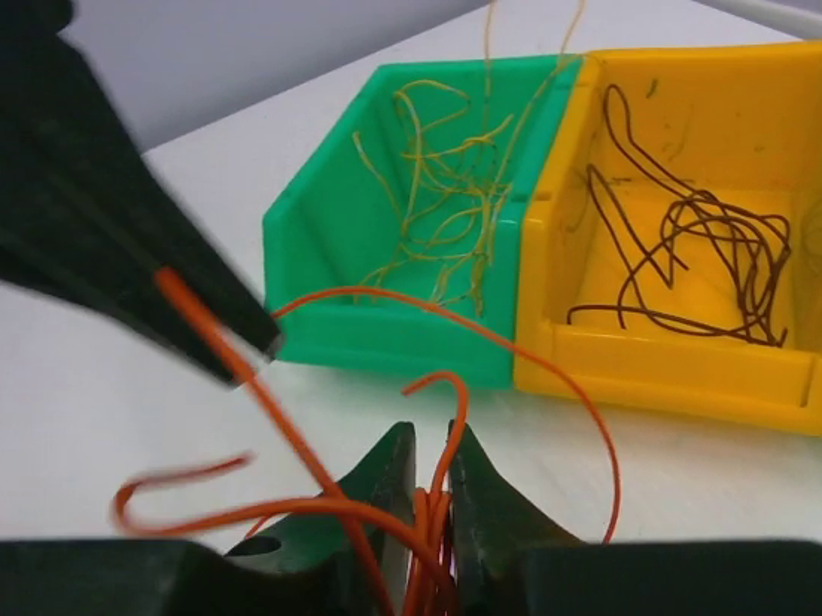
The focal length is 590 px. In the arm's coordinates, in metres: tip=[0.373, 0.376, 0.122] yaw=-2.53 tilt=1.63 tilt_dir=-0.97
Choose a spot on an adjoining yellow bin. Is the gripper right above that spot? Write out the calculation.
Adjoining yellow bin: pixel (761, 127)
Where the gripper would land: (482, 587)
Gap right in the picture ≈ 0.156 m
Gap up in the picture ≈ 0.195 m
Picture right, in the arm's axes = (cos(yaw), sin(yaw)) = (cos(-2.53), sin(-2.53)) = (-0.819, -0.574)
Picture up, in the arm's axes = (-sin(yaw), cos(yaw)) = (0.574, -0.819)
Move = gap right · picture right + gap up · picture up = 0.156 · (-0.819, -0.574) + 0.195 · (0.574, -0.819) = (-0.016, -0.249) m
Target = tip + move = (0.373, 0.376) + (-0.016, -0.249) = (0.357, 0.127) m
Distance to move = √((-0.016)² + (-0.249)²) = 0.250 m
Lined up (within 0.02 m)? 0.250 ≥ 0.02, so no
